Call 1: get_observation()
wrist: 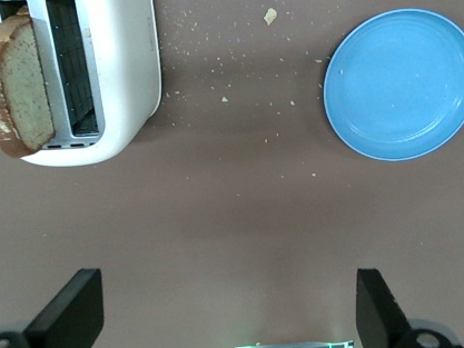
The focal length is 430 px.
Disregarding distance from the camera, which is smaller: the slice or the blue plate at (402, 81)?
slice
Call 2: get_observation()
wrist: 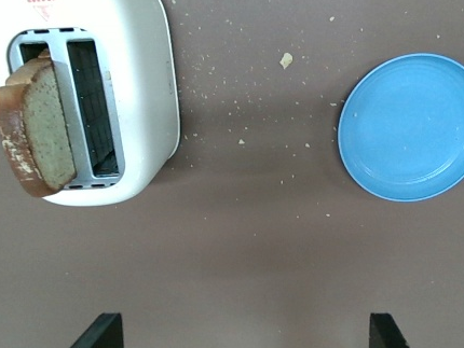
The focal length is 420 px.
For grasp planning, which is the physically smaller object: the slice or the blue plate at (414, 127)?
slice
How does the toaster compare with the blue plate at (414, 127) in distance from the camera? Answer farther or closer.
closer
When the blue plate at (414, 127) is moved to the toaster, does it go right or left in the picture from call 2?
left
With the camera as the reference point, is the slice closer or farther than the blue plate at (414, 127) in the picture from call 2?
closer
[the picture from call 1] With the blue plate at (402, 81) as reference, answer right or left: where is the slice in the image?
left
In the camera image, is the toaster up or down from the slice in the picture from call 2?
up
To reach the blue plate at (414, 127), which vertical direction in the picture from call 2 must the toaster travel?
down
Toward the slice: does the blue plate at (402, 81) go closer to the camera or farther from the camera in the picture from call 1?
closer
